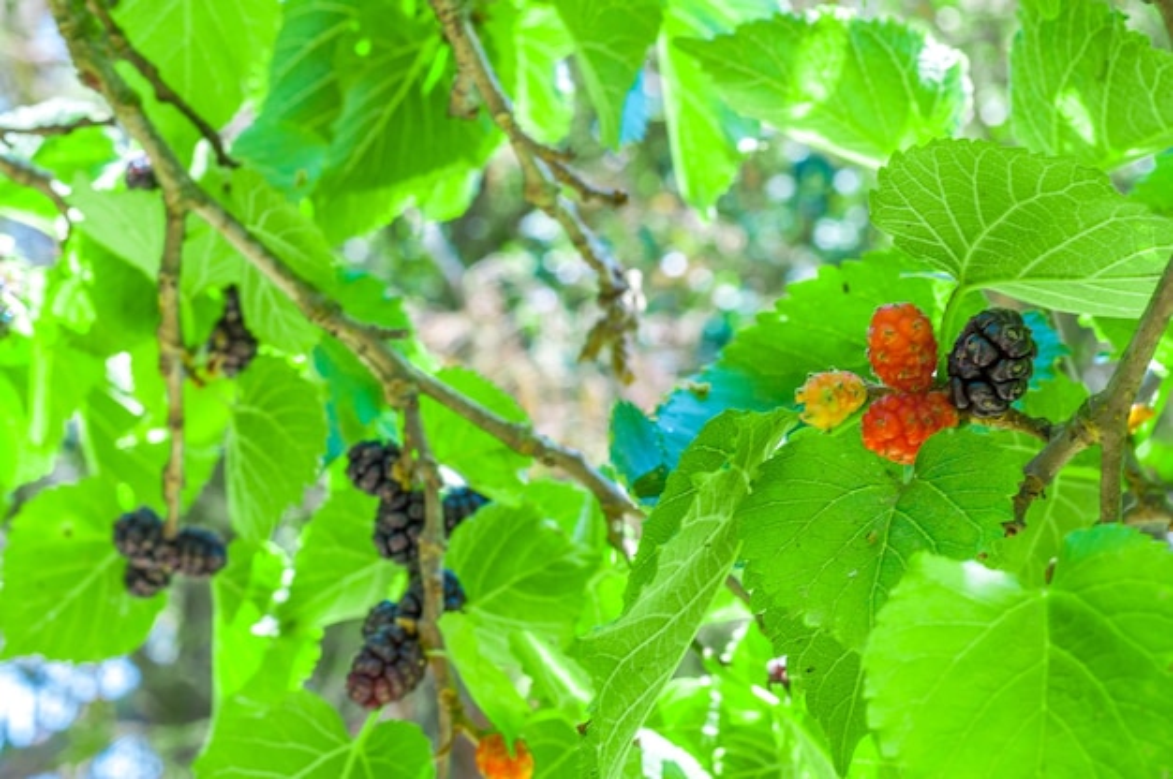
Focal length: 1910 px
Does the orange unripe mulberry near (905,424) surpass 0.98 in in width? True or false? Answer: false
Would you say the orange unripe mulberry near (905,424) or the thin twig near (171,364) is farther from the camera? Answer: thin twig
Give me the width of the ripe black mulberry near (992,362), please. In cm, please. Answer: 1.6
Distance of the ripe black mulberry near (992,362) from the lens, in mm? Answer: 370
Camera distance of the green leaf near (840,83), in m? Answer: 0.461
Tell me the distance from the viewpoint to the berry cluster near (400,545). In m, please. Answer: 0.495
